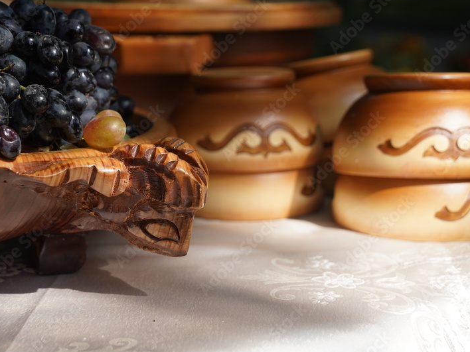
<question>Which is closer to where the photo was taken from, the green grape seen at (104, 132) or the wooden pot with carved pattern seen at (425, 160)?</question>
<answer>Closer: the green grape</answer>
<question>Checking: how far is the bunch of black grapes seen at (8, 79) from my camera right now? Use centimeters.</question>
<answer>About 57.2 centimeters.</answer>
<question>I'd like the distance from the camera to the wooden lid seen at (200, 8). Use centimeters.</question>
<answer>Somewhere near 80.3 centimeters.</answer>
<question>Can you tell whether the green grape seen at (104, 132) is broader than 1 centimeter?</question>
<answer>Yes.</answer>
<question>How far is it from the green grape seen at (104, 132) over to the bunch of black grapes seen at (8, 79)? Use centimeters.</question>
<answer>About 6.6 centimeters, straight-line.</answer>
